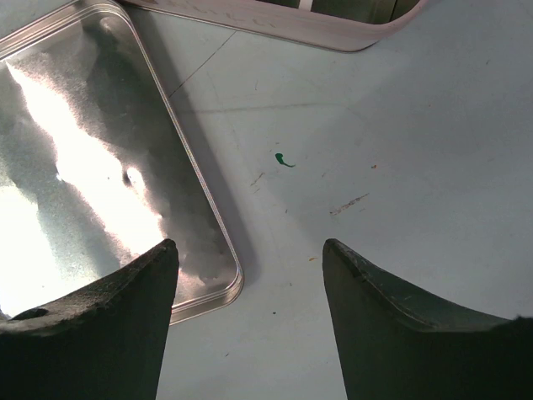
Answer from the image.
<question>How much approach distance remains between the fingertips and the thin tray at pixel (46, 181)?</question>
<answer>2.7 in</answer>
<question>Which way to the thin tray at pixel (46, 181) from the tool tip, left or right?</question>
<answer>left</answer>
